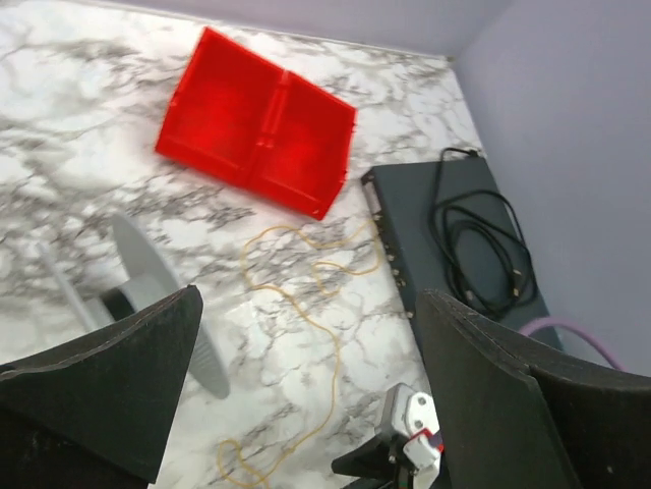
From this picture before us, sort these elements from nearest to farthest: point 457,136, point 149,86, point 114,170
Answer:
point 114,170 < point 149,86 < point 457,136

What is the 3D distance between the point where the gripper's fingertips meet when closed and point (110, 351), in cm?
7.6

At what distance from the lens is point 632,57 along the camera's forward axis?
2.157 feet

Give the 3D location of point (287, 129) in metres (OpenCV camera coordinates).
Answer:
(-0.065, -0.189, 0.630)

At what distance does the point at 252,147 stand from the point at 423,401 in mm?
373

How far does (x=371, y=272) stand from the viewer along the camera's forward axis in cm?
62.6

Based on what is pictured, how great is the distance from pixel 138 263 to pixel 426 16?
0.72 m

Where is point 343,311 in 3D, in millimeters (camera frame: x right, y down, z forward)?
(22, 90, 581)

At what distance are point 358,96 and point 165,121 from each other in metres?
0.39

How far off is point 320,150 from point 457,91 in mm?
434

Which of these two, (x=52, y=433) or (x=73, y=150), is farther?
(x=73, y=150)

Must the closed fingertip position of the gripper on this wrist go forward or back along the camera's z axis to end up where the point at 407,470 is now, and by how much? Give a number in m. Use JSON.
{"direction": "forward", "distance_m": 0.161}

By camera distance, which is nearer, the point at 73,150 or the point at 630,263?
the point at 73,150

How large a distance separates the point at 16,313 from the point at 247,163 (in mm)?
300

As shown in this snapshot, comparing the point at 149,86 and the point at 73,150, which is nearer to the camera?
the point at 73,150

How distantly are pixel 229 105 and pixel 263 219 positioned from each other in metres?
0.18

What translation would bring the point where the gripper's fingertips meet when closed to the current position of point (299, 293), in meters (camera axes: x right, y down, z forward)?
(-0.034, 0.043, 0.408)

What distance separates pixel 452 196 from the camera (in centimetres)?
70.0

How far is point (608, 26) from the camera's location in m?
0.68

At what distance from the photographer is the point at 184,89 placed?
481mm

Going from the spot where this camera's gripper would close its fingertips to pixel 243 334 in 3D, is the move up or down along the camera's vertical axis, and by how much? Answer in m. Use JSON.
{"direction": "down", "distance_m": 0.089}

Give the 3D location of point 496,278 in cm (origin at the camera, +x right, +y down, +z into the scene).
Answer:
(29.3, 5.1, 68.9)

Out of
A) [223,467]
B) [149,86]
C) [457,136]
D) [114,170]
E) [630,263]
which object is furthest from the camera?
[457,136]

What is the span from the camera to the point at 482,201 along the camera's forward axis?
0.74 meters

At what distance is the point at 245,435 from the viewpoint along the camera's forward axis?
0.47 metres

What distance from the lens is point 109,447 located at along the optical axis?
8.6cm

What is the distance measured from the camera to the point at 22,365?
0.08m
